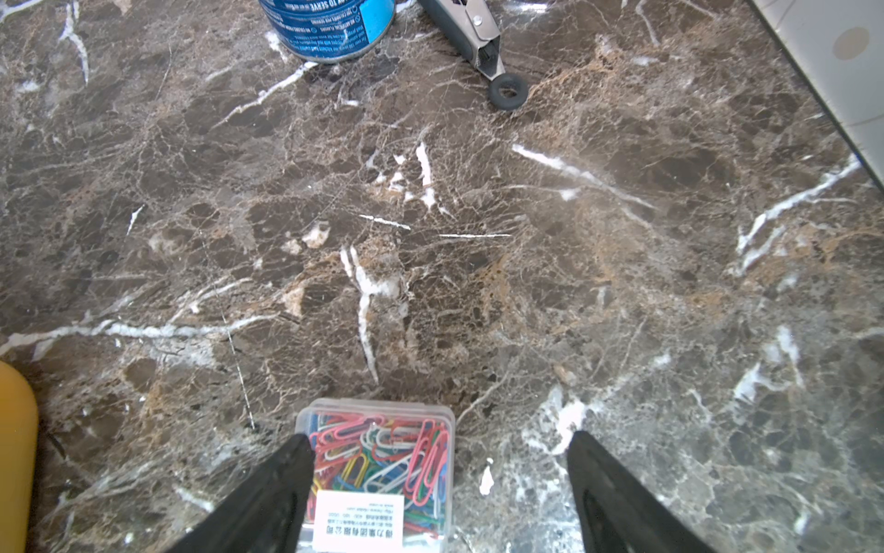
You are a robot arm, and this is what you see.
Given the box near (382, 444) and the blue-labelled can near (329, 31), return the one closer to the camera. box
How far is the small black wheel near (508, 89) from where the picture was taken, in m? 0.187
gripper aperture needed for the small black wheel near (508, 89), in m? 0.023
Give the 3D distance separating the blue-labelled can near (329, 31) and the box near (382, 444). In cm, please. 21.1
